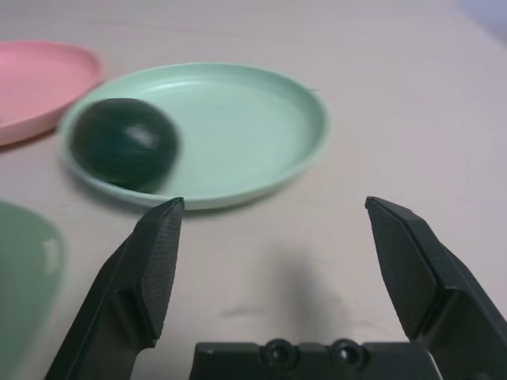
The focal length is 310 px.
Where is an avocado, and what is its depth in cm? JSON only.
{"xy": [123, 142], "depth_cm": 16.2}
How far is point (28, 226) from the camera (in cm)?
18.0
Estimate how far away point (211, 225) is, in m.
0.183
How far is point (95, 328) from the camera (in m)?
0.067
